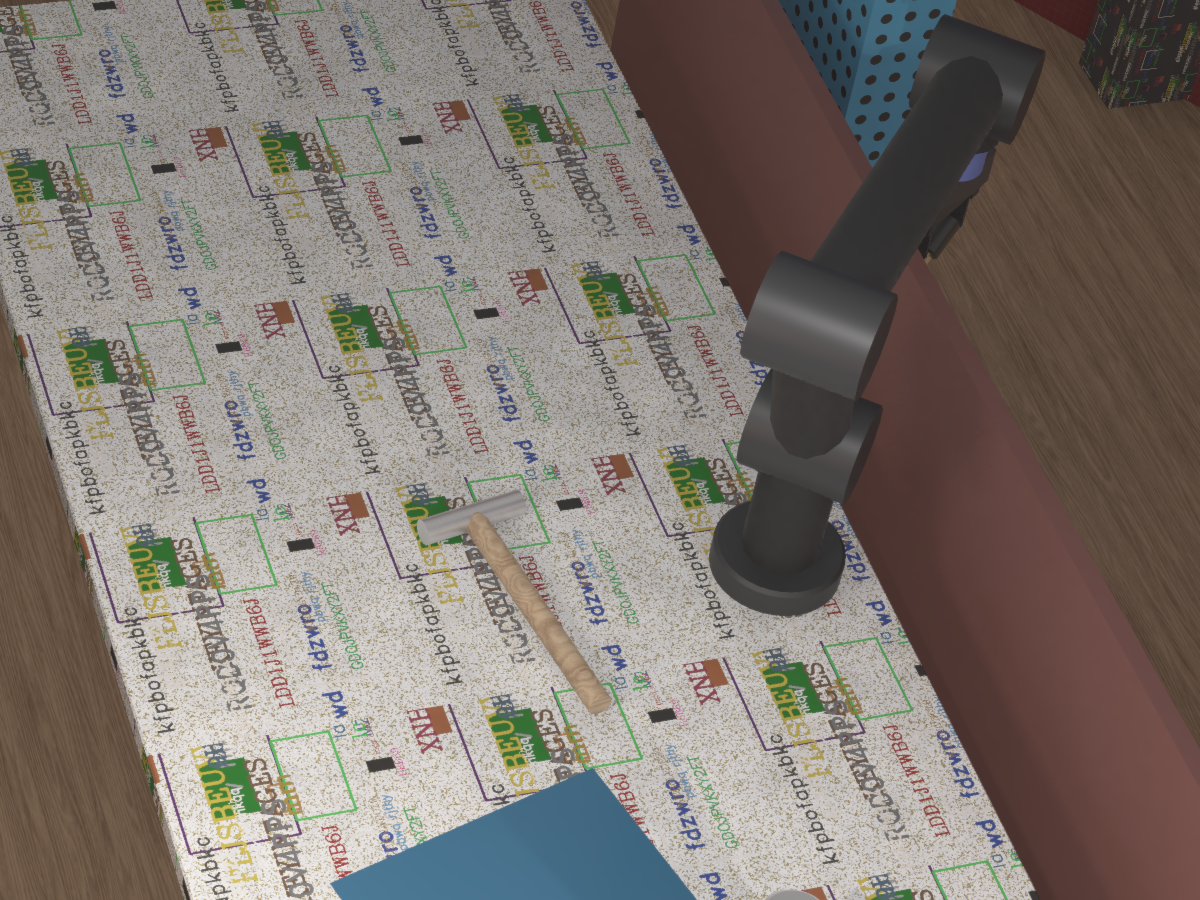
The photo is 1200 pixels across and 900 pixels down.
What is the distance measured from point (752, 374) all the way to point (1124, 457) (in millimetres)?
1274

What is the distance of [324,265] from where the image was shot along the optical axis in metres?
3.66

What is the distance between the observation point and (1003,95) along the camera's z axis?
3.48 meters

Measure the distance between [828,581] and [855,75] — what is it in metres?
0.69

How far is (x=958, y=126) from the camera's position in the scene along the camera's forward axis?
11.042ft

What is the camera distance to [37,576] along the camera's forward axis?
14.222 feet

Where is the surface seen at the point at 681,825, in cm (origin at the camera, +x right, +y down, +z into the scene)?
(7.6, 35.1, 319.5)

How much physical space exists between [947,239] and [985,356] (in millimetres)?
1188

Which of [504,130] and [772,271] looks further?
[504,130]

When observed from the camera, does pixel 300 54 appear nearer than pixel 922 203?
No

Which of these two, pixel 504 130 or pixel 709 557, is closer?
pixel 709 557

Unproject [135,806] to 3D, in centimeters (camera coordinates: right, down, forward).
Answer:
(-55.8, 42.8, 410.5)

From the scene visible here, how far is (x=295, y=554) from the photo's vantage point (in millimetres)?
3363

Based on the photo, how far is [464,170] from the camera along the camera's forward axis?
3.80 metres

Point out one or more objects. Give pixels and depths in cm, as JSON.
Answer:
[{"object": "hammer", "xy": [517, 584], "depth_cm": 334.5}]

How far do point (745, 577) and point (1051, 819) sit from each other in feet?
1.26

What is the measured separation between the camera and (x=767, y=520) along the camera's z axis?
3348 millimetres

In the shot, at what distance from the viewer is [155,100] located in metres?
3.80
